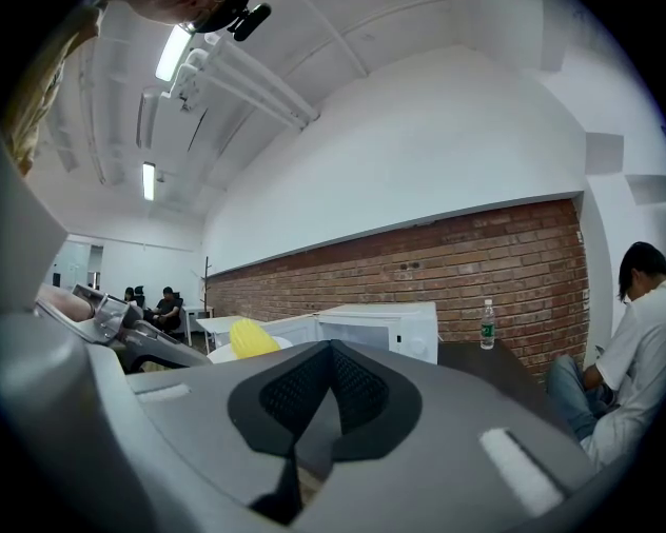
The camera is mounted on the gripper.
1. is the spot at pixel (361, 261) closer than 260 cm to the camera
Yes
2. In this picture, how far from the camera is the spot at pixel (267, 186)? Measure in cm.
162.6 cm
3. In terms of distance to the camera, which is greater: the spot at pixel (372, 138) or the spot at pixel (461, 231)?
The spot at pixel (372, 138)
